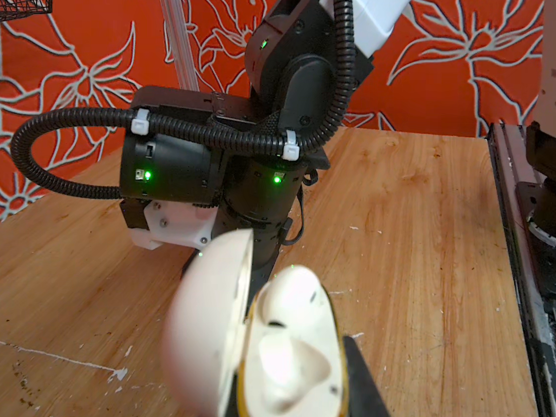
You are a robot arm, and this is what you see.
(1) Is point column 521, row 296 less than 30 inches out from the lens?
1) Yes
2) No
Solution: 1)
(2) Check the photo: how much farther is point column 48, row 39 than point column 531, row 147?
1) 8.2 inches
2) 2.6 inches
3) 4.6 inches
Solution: 1)
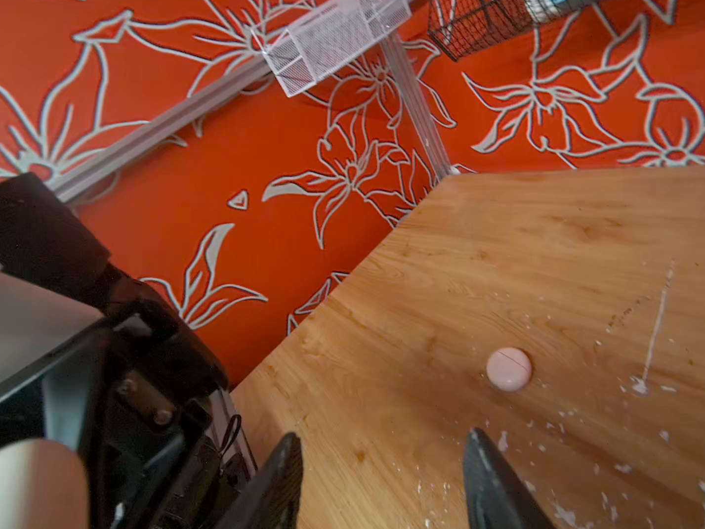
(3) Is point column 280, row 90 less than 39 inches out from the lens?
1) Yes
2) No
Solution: 1)
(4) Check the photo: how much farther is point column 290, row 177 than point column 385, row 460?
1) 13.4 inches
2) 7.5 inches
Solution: 1)
